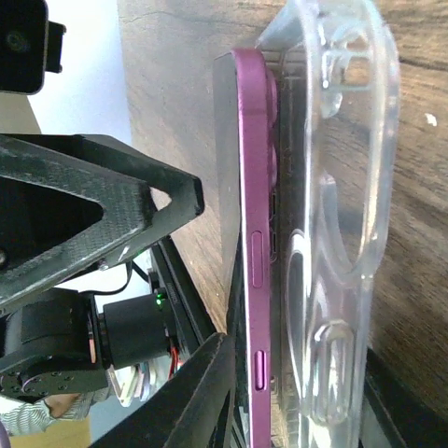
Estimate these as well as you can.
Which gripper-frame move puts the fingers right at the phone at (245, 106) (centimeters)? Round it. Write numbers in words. Left: one centimetre, up: six centimetres and forward: zero centimetres
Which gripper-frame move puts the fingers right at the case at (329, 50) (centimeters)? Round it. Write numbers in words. Right: one centimetre, up: seven centimetres and forward: one centimetre
